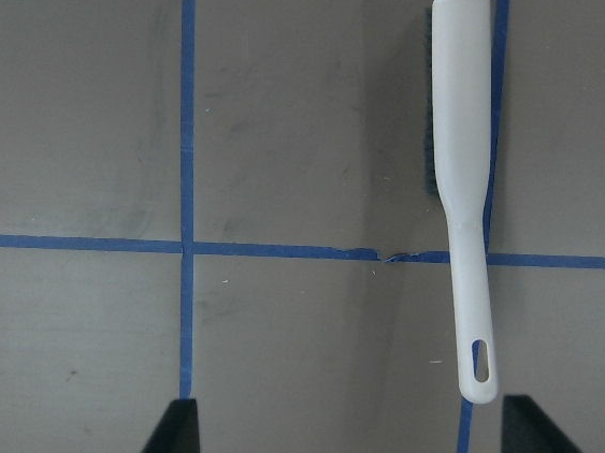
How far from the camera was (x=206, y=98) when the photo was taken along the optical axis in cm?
38.4

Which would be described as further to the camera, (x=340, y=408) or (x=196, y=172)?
(x=340, y=408)

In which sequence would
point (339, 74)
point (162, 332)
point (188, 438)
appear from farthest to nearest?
point (162, 332)
point (339, 74)
point (188, 438)

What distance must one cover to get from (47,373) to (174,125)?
233 mm

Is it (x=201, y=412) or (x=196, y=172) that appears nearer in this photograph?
(x=196, y=172)

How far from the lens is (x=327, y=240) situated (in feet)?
1.316

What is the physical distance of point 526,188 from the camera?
15.50 inches

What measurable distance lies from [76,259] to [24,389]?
0.123 m

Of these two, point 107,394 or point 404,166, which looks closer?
point 404,166

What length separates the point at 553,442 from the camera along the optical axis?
0.380 feet

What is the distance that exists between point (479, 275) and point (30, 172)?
34.6 centimetres

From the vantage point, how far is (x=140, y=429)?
1.396 feet

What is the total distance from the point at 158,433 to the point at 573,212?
37.8cm

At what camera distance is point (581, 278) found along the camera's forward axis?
1.329ft

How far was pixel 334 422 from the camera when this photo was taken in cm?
42.4

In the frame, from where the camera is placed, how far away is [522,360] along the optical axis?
1.363 ft

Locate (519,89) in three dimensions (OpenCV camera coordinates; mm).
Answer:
(169, -107, 382)

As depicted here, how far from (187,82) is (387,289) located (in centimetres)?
22.8

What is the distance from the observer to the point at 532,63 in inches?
14.90

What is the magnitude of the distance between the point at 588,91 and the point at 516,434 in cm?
33.8

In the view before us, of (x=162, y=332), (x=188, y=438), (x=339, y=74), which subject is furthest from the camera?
(x=162, y=332)

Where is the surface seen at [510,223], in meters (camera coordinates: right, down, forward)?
(0.169, -0.002, 0.398)

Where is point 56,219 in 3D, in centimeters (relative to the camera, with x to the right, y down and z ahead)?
(-19.5, -0.6, 39.9)
